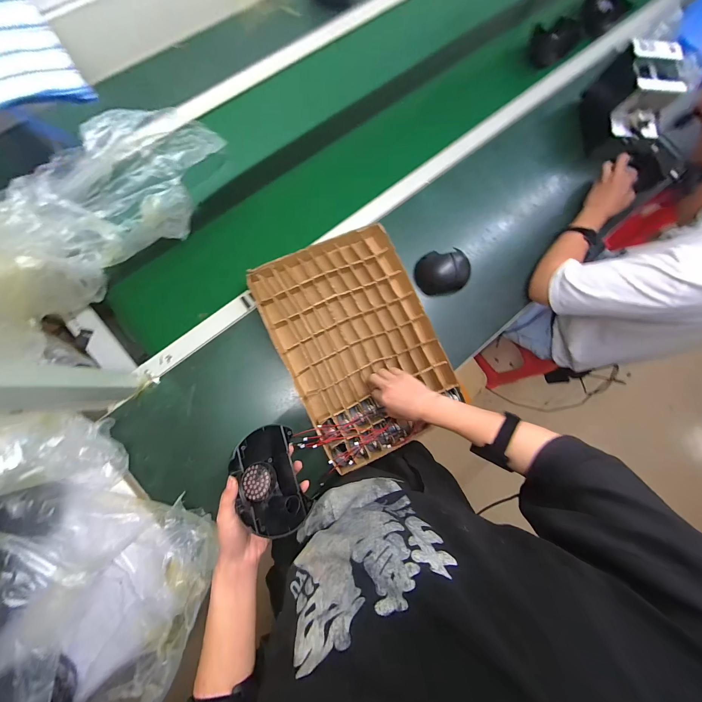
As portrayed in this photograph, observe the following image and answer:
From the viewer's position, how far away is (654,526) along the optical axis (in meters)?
0.248

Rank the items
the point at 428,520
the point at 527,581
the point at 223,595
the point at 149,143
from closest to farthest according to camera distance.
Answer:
the point at 527,581 < the point at 428,520 < the point at 223,595 < the point at 149,143

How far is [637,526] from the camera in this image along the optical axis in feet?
0.838

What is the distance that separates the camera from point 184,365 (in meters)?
0.621

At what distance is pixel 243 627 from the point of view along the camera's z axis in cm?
35.7

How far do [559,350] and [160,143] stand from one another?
1197mm

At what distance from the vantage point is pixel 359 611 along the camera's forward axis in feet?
0.859

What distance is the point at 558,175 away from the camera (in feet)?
2.568

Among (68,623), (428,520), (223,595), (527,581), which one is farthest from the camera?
(68,623)

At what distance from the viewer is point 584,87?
0.801 metres

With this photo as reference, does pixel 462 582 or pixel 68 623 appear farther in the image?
pixel 68 623

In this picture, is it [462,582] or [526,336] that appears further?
[526,336]

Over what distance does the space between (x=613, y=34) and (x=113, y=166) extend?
5.151ft

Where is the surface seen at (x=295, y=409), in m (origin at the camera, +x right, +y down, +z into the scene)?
(-0.122, 0.128, 0.644)

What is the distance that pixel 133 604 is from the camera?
1.805 ft

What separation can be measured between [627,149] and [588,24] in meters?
0.441

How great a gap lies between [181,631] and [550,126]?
144.2 centimetres

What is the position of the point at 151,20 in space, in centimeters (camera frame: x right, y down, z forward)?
(-13.7, -22.6, 20.2)

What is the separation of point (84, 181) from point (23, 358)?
0.381 m

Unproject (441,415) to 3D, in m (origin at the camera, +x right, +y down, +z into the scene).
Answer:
(0.149, 0.106, 0.487)

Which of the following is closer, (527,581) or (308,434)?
(527,581)

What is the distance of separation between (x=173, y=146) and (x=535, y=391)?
4.982ft

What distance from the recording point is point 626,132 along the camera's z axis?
749 mm
